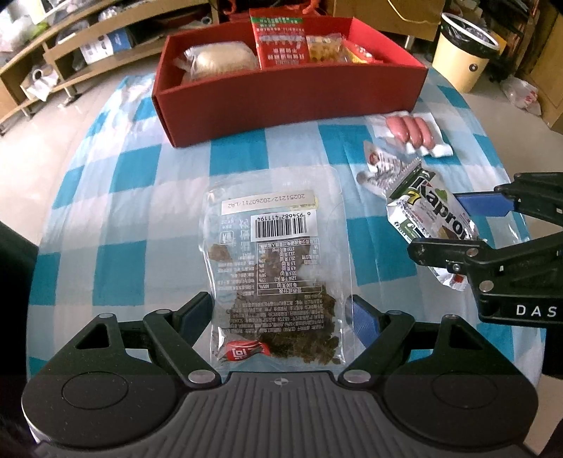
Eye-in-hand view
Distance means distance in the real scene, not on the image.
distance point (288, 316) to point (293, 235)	4.4 centimetres
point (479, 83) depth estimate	82.0 centimetres
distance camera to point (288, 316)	13.6 centimetres
